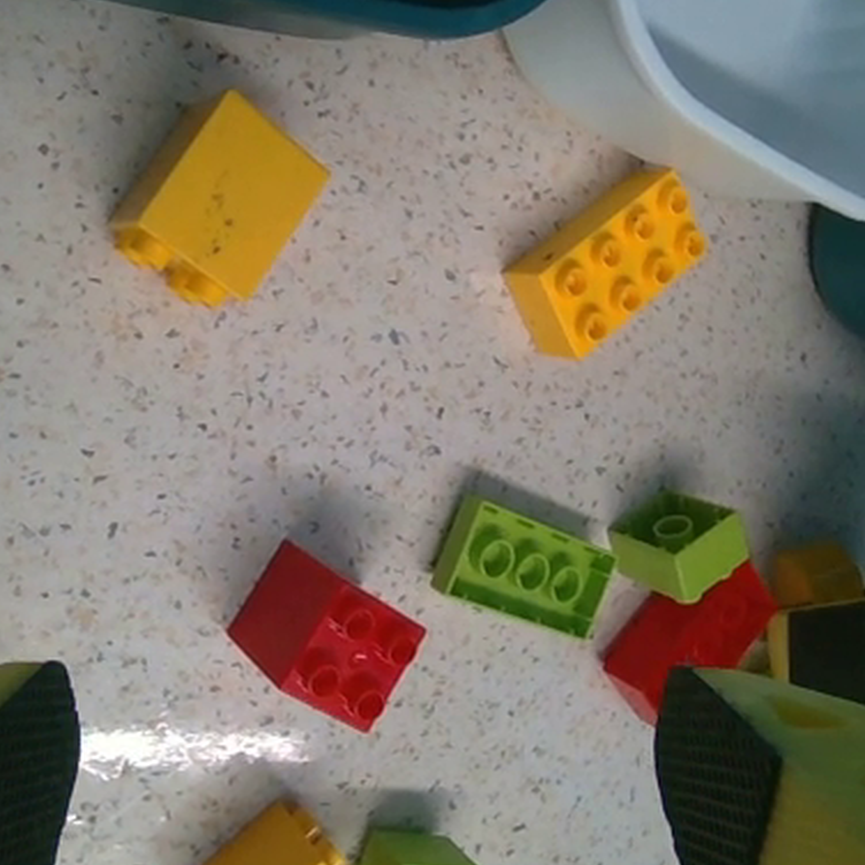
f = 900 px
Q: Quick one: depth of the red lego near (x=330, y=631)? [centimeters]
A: 22.5 cm.
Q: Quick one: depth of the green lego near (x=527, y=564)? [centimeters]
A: 29.2 cm.
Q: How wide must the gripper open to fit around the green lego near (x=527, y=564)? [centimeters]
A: 3.1 cm.
